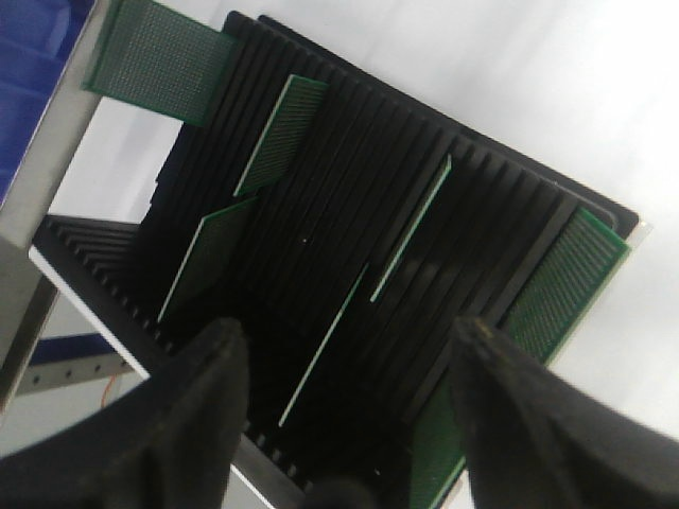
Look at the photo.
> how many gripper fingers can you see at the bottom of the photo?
there are two gripper fingers.
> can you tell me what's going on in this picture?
a black slotted rack sits on a pale surface, with several thin green boards standing in its slots. two dark, blurry gripper fingers reach in from the bottom edge. there's something blue and a metallic bar over on the left.
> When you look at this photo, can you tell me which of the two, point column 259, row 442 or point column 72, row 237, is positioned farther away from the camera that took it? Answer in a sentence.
I'd go with point column 72, row 237.
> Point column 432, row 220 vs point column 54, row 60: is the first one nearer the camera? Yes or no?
yes
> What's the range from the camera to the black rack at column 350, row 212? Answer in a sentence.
It's about 28.8 cm away.
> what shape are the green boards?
thin, flat rectangles
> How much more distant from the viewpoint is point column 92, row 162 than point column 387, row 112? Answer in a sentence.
That's about 14.9 cm.
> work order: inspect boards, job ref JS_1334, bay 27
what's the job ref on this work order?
the job ref is JS_1334.
